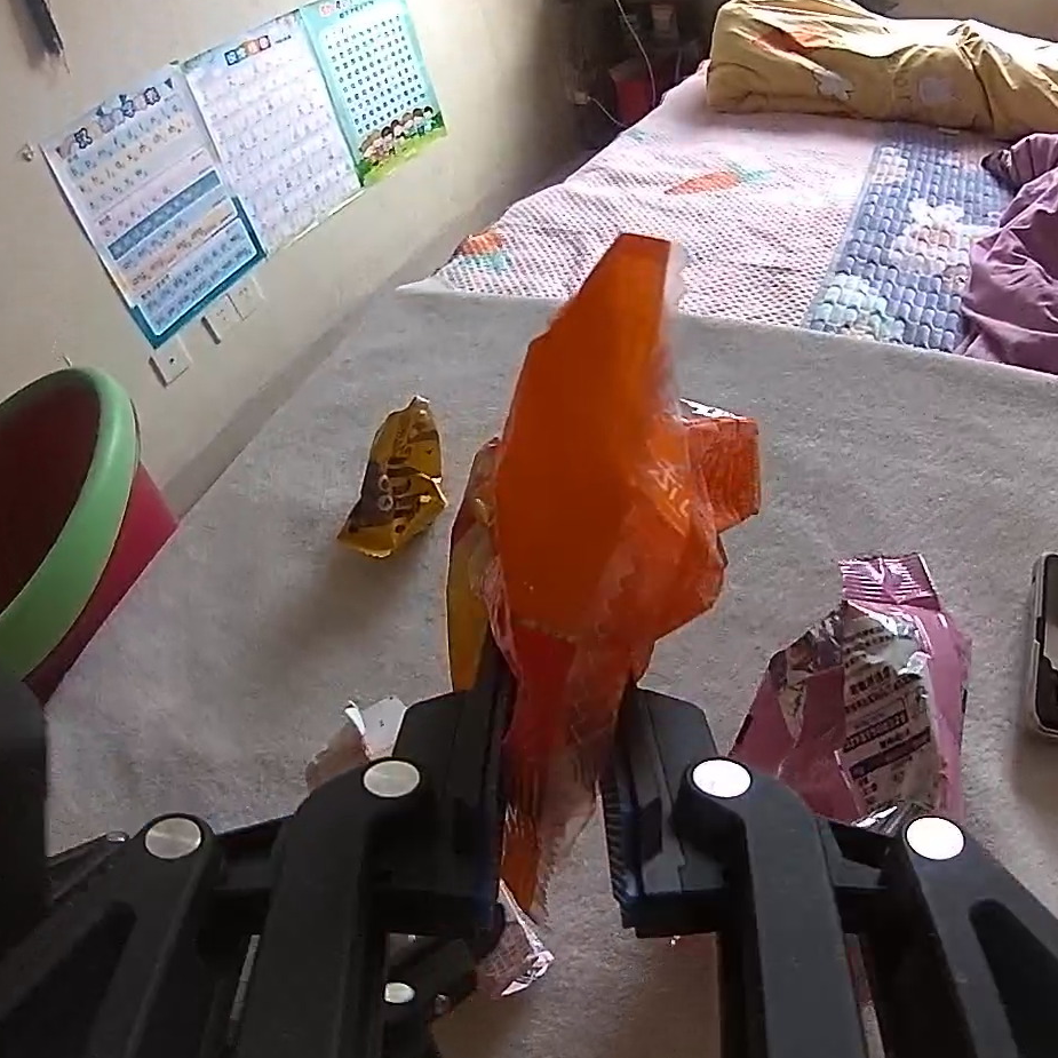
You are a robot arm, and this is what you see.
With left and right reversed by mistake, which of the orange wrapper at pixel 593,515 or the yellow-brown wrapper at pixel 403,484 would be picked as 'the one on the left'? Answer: The orange wrapper.
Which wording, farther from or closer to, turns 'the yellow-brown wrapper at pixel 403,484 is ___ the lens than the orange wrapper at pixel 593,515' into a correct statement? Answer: Farther from.
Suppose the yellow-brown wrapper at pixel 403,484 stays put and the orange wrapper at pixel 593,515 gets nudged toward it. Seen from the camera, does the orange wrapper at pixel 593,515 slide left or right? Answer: Left.
